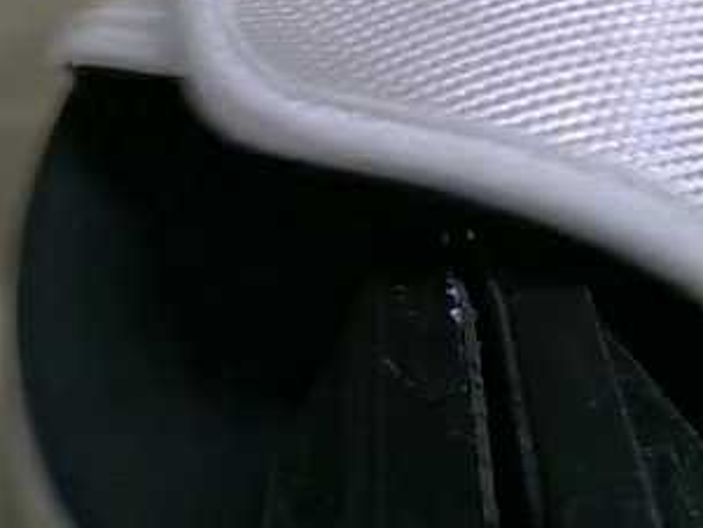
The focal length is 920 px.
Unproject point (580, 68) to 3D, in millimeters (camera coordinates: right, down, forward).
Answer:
(21, -18, 82)

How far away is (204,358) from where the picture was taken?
0.10 metres

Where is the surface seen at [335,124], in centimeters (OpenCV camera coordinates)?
(-0.1, -1.2, 8.0)

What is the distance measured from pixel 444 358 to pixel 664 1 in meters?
0.04

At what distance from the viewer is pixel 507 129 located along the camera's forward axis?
78 mm

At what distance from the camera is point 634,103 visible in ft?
0.27

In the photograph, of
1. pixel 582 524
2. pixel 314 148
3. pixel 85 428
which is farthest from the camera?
pixel 85 428

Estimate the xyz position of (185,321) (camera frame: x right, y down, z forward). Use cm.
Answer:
(-1.9, 0.6, 10.8)

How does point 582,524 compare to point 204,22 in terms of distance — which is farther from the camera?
point 204,22

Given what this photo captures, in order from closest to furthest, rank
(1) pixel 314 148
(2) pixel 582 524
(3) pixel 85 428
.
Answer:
(2) pixel 582 524 → (1) pixel 314 148 → (3) pixel 85 428

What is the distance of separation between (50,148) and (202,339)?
3.8 centimetres

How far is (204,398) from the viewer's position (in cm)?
10.3

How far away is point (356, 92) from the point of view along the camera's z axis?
8.2cm

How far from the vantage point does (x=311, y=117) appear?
0.267 feet

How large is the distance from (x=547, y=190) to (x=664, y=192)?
0.43 inches

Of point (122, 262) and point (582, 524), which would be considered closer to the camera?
point (582, 524)

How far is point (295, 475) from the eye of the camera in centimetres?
6.6

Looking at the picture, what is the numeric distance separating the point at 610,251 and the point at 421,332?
0.02 meters

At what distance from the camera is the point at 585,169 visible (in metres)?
0.08

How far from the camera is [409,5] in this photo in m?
0.09

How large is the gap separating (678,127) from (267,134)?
0.04 meters
